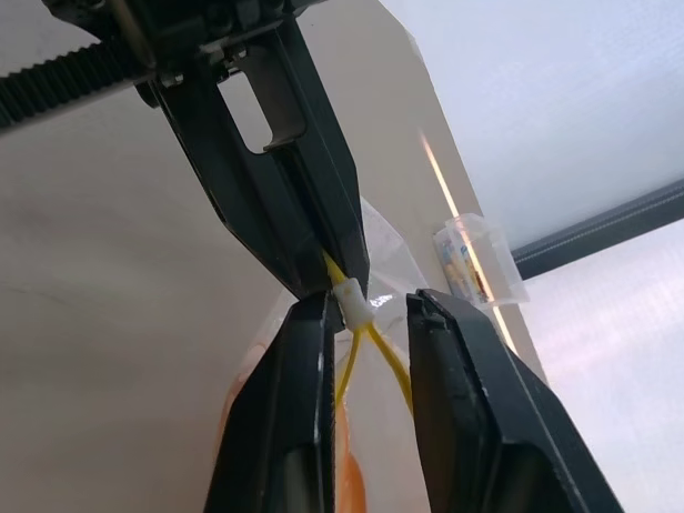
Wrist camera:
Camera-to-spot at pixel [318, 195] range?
10.2 centimetres
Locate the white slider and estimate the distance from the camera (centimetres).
[353, 304], 10.3 centimetres
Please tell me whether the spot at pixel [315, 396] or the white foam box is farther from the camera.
I don't see any white foam box in this image.
